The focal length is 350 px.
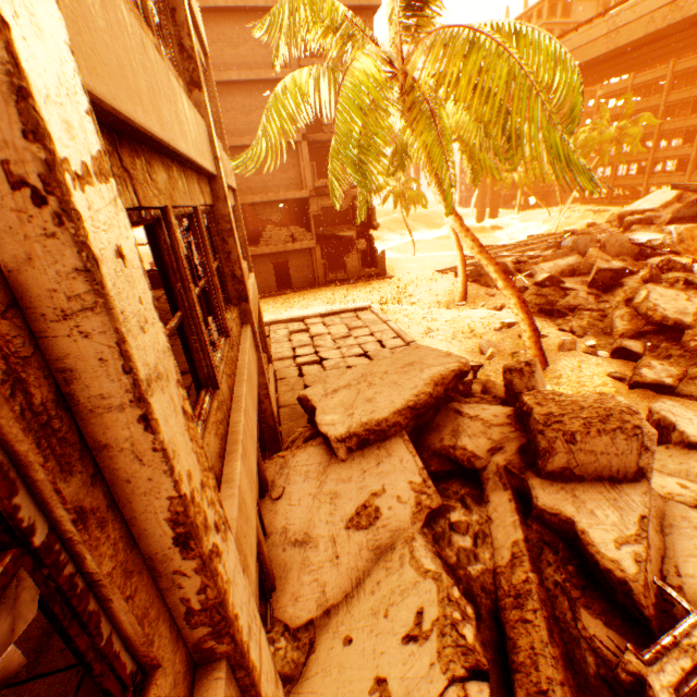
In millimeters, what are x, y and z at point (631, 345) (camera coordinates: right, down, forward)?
(8211, -79, 10125)

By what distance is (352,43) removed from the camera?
8555 mm

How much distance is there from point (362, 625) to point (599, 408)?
374cm

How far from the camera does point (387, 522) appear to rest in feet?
15.0

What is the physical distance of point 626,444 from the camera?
3986 millimetres

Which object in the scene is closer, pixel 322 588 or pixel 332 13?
pixel 322 588

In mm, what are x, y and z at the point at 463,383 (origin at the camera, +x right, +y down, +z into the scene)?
(2789, 859, 8461)

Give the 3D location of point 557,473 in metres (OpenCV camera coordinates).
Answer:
(2.54, 1.52, 4.25)

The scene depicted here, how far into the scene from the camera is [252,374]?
4.92 meters

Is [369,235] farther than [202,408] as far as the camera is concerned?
Yes

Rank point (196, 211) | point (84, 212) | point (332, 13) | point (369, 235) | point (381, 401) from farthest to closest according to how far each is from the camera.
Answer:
point (369, 235)
point (332, 13)
point (381, 401)
point (196, 211)
point (84, 212)

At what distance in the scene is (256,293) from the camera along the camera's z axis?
32.7ft

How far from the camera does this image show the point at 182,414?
1.41m

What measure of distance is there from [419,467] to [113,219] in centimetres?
481

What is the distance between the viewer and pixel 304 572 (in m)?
4.41

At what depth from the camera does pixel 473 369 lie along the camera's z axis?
9.94 metres

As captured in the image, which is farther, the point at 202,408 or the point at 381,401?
the point at 381,401

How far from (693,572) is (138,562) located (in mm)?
4851

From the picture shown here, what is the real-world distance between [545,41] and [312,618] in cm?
1182

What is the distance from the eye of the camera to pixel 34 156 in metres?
0.81

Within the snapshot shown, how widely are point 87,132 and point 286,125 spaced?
963 centimetres

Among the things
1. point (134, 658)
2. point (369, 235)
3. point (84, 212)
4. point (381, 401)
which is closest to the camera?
point (84, 212)

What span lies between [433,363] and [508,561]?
3.28 metres
